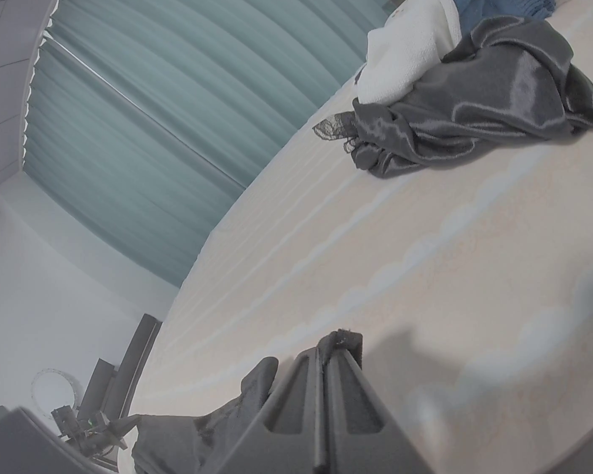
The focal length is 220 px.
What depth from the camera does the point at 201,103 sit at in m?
1.237

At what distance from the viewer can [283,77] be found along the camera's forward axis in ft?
3.745

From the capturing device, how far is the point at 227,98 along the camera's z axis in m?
1.223

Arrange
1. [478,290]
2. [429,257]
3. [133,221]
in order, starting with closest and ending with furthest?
[478,290] < [429,257] < [133,221]

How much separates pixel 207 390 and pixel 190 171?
5.291ft

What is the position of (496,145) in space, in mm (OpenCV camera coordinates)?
(133, -63, 104)

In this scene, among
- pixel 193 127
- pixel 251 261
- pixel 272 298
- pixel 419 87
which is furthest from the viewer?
pixel 193 127

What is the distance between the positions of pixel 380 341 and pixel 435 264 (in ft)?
0.175

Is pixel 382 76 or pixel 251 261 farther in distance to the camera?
pixel 251 261

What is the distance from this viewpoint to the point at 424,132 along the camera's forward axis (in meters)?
0.142

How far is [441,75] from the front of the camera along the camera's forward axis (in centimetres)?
12.3

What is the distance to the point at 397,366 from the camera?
93 millimetres

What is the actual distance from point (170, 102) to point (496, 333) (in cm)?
175.8

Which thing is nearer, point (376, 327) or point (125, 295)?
point (376, 327)

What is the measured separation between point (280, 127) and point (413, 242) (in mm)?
1409

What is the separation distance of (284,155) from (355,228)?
728mm

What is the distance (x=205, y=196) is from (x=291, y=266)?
64.03 inches

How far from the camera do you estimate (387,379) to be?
0.093 metres

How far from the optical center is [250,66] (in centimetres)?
110.1

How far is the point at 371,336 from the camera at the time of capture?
11.5cm

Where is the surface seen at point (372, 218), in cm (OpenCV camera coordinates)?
(6.4, -1.5, 17.8)

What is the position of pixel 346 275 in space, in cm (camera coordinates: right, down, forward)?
(3.8, 3.0, 16.4)

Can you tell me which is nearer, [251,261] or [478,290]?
[478,290]
